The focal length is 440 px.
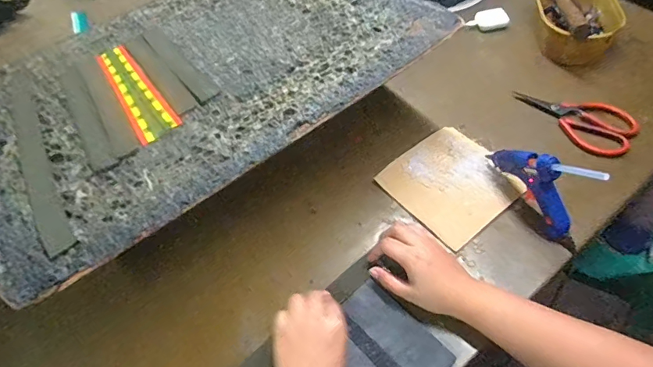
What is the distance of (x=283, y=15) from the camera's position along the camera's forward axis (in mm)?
657

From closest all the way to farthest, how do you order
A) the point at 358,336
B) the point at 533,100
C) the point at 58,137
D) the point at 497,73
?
the point at 358,336 < the point at 58,137 < the point at 533,100 < the point at 497,73

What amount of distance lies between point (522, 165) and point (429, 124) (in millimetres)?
195

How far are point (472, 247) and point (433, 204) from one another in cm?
7.7

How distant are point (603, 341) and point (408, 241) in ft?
0.69

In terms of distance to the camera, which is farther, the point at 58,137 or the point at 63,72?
the point at 63,72

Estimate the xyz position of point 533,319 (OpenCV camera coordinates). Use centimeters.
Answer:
(20.9, 13.8, 42.4)

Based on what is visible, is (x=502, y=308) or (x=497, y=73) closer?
(x=502, y=308)

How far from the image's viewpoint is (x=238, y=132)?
0.49 m

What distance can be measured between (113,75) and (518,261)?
606 mm

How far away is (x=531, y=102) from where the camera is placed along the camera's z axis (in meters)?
0.67

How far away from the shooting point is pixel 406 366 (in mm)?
462

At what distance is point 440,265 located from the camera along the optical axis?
471 millimetres

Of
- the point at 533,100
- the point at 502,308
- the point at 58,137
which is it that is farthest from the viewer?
the point at 533,100

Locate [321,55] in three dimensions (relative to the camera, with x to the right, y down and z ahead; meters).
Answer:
(-0.005, -0.161, 0.553)

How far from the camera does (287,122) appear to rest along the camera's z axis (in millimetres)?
483

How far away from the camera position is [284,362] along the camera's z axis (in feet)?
1.39

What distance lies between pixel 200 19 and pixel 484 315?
601 mm

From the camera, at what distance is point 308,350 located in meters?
0.42

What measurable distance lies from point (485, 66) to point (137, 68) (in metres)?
0.56

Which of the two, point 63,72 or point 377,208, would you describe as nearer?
point 377,208

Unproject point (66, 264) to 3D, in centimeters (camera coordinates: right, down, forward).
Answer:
(-24.2, 7.6, 42.5)

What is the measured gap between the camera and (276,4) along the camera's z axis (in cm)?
69.0
